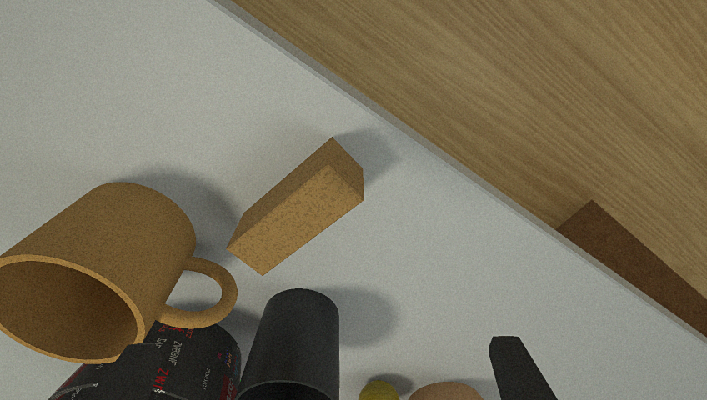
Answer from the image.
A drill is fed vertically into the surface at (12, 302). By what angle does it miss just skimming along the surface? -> approximately 1°
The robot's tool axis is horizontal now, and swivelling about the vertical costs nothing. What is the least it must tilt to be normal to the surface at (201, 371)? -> approximately 10°
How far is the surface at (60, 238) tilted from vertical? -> approximately 1°
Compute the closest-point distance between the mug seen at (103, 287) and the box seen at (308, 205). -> approximately 0.026 m
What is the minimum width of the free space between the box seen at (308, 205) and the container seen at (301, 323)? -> approximately 0.050 m
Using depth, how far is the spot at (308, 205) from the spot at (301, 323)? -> approximately 0.103 m
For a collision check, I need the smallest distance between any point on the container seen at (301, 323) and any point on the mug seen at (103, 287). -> approximately 0.035 m
